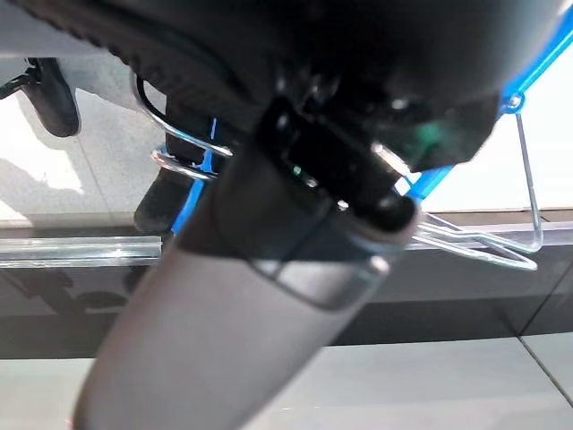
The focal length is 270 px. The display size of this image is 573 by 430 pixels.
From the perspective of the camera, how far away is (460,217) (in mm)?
480

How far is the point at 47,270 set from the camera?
15.70 inches

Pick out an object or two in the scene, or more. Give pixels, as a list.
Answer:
- wire handle (190,138)

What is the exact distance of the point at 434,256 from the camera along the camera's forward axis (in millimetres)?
414

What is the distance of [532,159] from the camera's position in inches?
17.51

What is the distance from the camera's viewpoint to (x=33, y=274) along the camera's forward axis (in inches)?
15.81
